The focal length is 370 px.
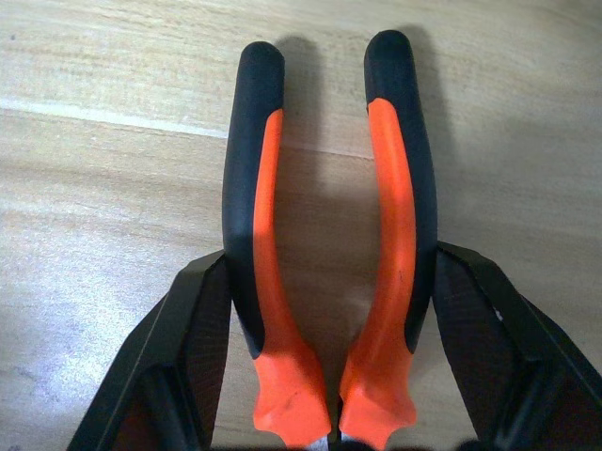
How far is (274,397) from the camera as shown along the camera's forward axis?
9.2cm

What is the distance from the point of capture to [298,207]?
0.362 feet

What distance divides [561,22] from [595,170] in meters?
0.046

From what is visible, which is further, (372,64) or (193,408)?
(372,64)

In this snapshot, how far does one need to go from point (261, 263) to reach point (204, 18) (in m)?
0.076

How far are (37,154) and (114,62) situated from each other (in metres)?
0.036

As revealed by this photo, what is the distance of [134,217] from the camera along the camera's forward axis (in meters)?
0.109

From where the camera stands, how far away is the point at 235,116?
0.320 feet

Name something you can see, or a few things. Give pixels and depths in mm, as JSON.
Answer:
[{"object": "pliers", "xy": [397, 207], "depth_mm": 93}]

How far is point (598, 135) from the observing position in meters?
0.112

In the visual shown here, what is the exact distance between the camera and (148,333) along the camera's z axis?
68 mm

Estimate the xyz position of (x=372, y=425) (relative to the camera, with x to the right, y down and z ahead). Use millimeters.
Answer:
(19, 50, 93)

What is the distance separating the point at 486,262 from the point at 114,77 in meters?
0.113

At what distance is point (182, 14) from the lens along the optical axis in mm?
109

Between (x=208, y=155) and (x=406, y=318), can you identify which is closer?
(x=406, y=318)

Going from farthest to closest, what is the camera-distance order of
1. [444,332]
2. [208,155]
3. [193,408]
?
[208,155], [444,332], [193,408]

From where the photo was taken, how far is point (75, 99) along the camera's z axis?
11.0 cm

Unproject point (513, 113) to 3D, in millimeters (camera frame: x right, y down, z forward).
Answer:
(66, -34, 112)
